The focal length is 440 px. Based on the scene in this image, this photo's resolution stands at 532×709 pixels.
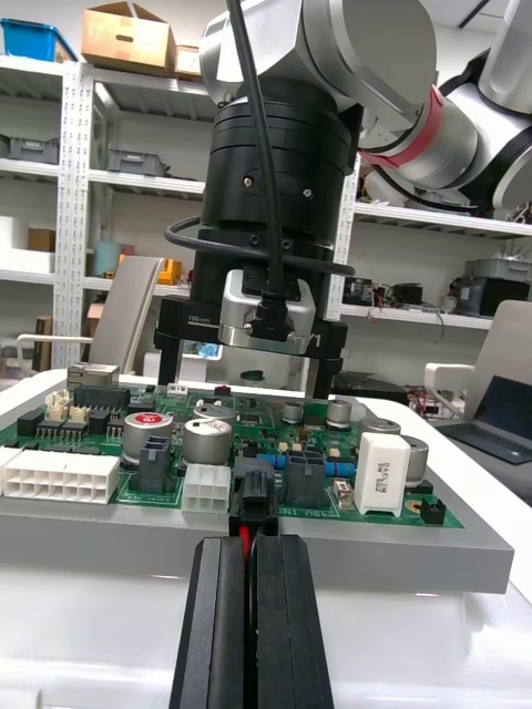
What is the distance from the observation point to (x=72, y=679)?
0.442 ft

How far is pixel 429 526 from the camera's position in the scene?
0.145 meters

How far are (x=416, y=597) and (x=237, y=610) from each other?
85 mm

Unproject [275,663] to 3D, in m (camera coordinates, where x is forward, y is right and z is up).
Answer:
(0.074, 0.002, -0.054)

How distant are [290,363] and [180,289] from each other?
1041mm

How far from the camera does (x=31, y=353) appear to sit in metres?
2.471

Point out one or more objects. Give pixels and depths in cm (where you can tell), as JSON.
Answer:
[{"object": "black plug", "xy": [252, 496], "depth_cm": 12.4}, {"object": "red wire", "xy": [241, 534]}]

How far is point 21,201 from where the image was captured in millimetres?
2492

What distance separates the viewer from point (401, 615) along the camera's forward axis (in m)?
0.141

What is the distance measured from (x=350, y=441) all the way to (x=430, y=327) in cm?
303.6

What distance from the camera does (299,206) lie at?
0.251 m

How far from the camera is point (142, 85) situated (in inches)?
84.91

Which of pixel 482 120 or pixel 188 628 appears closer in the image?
pixel 188 628

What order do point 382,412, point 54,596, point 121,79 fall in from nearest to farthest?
point 54,596, point 382,412, point 121,79

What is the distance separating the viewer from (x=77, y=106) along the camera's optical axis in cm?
213.1

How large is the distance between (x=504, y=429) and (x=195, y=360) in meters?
1.674

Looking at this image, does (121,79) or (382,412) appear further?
(121,79)

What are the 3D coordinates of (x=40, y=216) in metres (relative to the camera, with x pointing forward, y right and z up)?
(2.516, -1.292, 0.796)
